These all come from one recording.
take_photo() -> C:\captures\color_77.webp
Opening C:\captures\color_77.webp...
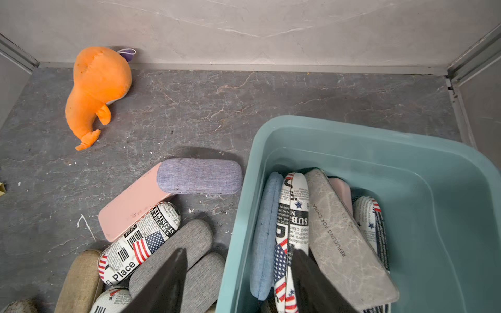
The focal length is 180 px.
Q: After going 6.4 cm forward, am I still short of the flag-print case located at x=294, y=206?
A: Yes
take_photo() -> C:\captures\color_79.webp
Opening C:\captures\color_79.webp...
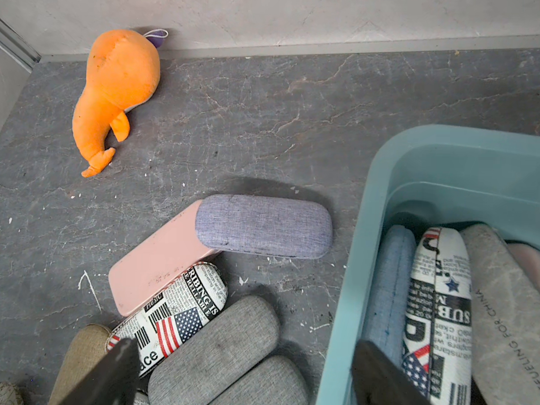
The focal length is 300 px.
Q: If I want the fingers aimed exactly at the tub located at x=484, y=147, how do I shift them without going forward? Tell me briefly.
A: Shift 14.2 cm to the right and 2.5 cm up.
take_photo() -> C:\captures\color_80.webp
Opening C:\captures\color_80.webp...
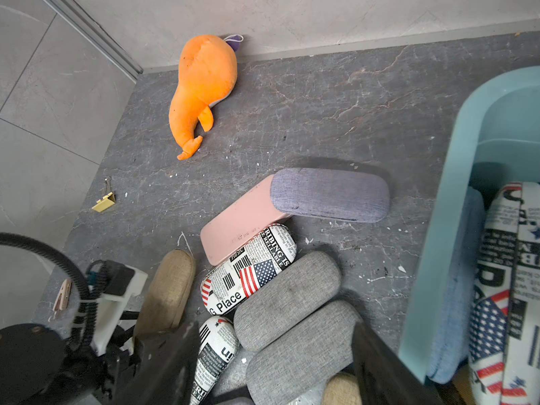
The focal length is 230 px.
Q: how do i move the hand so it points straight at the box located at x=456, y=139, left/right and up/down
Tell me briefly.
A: Shift it 11.3 cm to the right and 5.7 cm up.
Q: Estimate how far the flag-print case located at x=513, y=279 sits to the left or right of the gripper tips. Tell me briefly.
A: Something like 15.3 cm to the right.
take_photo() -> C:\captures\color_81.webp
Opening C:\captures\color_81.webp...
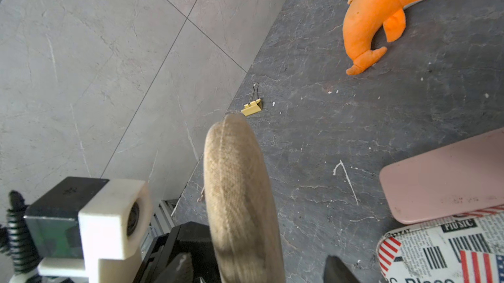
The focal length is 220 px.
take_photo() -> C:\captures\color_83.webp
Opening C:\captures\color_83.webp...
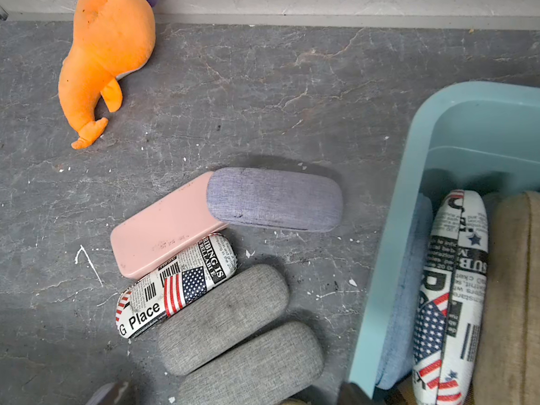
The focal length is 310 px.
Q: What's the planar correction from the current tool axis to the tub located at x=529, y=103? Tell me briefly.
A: 17.9 cm to the right and 6.4 cm up, roughly.
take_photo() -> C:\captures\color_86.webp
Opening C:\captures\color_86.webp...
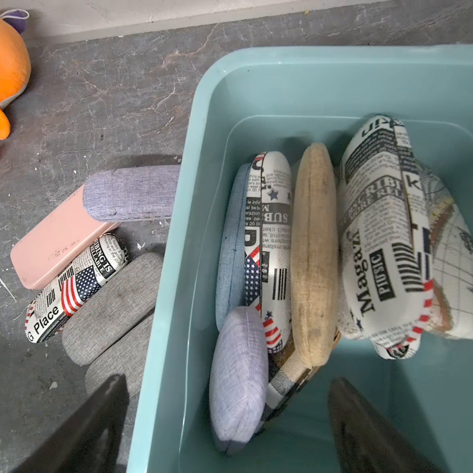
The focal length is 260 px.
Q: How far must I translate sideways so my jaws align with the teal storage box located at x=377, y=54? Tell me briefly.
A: Roughly 9.4 cm to the right.
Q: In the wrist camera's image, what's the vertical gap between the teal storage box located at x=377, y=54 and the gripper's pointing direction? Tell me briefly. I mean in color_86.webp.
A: A correction of 11.0 cm up.
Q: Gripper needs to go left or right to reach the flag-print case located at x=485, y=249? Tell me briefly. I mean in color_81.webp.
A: Right, no doubt.
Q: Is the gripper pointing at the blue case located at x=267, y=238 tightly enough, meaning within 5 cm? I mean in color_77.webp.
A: No
